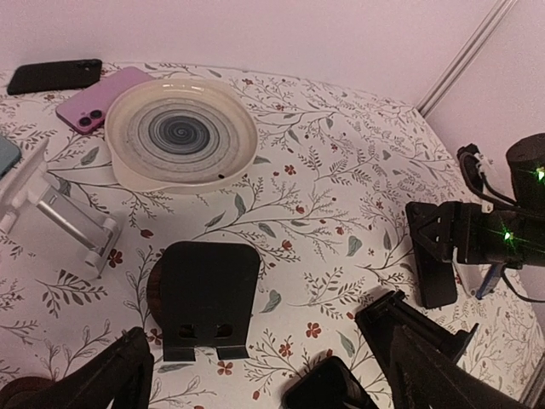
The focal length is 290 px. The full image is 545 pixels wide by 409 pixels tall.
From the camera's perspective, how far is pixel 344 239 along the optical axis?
34.0 centimetres

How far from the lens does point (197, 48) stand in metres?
0.419

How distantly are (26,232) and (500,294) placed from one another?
69.1 centimetres

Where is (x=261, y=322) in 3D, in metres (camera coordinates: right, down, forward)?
(-0.008, 0.111, 0.248)

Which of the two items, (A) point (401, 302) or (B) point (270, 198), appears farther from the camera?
(B) point (270, 198)

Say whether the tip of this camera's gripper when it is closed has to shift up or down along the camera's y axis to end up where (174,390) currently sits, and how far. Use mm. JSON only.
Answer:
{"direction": "down", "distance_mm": 99}

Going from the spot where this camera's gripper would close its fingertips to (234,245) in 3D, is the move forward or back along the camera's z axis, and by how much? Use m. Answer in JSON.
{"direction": "forward", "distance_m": 0.094}

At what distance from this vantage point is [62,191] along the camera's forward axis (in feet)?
0.799

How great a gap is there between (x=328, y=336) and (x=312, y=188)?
0.184 metres

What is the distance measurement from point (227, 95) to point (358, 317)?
32.1 centimetres

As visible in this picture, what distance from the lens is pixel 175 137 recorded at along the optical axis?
32.3cm

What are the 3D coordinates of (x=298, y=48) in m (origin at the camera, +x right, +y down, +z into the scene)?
(0.052, -0.276, 0.477)

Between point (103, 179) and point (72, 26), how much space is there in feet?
0.845

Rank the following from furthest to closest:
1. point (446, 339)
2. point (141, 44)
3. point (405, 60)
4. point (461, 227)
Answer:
point (405, 60)
point (141, 44)
point (461, 227)
point (446, 339)

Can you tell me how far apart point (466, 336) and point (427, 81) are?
2.161 ft

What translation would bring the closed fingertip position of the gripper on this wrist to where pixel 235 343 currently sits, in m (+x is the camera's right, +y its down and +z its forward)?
(-0.028, 0.065, 0.122)

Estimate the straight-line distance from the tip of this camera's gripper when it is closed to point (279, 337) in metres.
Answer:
0.168

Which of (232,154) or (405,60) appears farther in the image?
(405,60)

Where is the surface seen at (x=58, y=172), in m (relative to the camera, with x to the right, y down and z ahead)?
(-0.225, -0.030, 0.252)

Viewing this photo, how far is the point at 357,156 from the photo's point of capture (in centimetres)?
44.8

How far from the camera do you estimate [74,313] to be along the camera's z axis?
190 mm

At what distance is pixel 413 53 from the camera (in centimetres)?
54.9

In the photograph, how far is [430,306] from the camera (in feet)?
1.025

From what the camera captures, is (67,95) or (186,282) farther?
(67,95)

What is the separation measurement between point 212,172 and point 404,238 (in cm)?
27.5

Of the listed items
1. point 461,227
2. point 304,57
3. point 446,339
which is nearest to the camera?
point 446,339

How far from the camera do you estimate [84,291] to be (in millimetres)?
204
